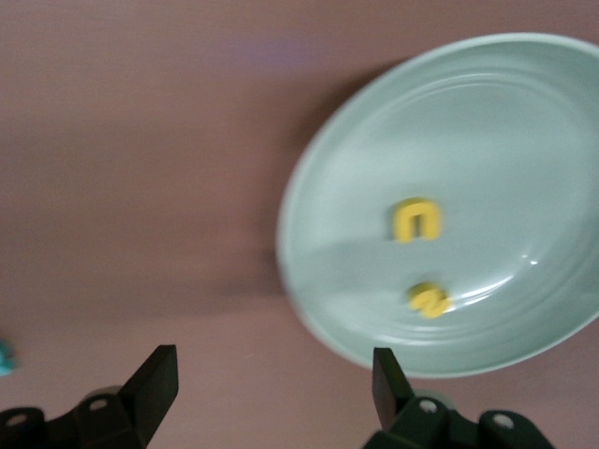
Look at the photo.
Next, the distance between the green plate at (487, 123) and the spot at (41, 75). 21.9 cm
Next, the distance between the spot at (340, 75) and the spot at (47, 296). 22.9 cm
Next, the distance between the spot at (355, 161) and the spot at (528, 412). 26.0 cm
Next, the distance between the spot at (400, 86) and the spot at (331, 48). 3.6 cm
which one is more distant the spot at (400, 86) or the spot at (528, 412) the spot at (528, 412)
Which is closer to where the photo was taken from, the spot at (47, 296) or the spot at (331, 48)? the spot at (331, 48)
Tell me the distance between the camera and the green plate at (487, 123). 17.8 cm
